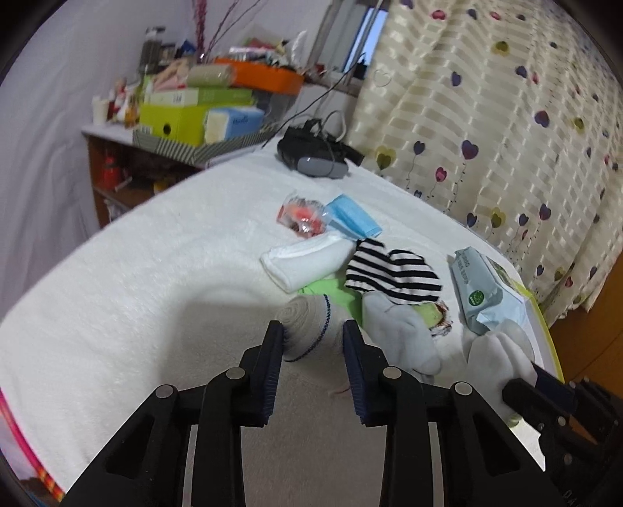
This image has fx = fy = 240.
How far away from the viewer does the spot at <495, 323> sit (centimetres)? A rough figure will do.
I'd say 22 centimetres.
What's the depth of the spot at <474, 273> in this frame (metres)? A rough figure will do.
Close to 0.29 metres.
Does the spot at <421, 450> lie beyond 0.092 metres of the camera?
nope
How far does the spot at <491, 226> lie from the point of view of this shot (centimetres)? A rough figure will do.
It's roughly 69 centimetres from the lens.
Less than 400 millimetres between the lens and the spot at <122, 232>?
yep
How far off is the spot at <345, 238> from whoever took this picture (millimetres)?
271 millimetres from the camera.
